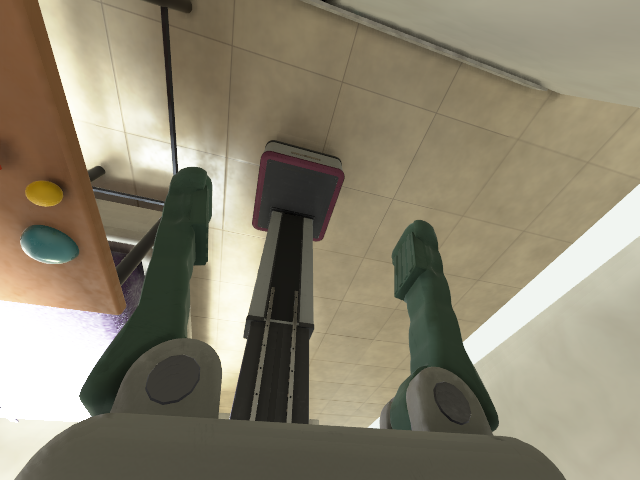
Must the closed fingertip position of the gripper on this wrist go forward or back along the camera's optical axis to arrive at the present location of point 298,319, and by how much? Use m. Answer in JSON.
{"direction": "forward", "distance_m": 0.635}

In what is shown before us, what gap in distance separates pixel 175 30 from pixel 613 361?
10.405 ft

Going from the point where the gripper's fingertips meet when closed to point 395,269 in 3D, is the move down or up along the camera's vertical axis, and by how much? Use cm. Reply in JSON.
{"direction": "down", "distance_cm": 2.7}

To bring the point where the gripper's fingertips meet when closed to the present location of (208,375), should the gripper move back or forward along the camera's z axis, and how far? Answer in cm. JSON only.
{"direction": "back", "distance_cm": 8.3}

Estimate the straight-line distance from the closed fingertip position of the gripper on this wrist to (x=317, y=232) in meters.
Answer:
1.19

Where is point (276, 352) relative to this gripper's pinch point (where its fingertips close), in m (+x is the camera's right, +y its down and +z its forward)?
(-0.113, 0.315, 0.538)

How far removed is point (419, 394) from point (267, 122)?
1.33 meters

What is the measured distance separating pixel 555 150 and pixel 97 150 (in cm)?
239.3

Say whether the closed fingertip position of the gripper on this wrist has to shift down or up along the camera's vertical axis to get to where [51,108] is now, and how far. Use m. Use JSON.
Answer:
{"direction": "up", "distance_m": 0.236}

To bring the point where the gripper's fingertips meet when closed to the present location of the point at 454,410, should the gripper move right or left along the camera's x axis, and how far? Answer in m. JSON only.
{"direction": "right", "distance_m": 0.036}

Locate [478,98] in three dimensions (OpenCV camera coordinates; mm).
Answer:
(747, -667, 1178)

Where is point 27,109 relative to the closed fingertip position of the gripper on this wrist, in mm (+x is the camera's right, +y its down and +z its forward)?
(-545, -233, 334)

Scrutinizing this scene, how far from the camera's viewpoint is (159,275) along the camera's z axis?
0.07m

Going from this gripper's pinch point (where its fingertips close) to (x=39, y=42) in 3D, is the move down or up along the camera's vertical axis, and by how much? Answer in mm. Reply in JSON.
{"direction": "up", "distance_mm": 323}

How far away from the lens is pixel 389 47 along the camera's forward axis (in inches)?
41.41

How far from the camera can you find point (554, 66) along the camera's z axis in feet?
2.43

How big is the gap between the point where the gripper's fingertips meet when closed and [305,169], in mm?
1024

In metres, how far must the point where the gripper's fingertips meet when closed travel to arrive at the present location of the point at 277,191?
1.08

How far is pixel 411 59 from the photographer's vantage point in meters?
1.08

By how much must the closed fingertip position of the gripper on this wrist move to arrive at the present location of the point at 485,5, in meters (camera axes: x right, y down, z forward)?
(0.321, -0.437, 0.343)
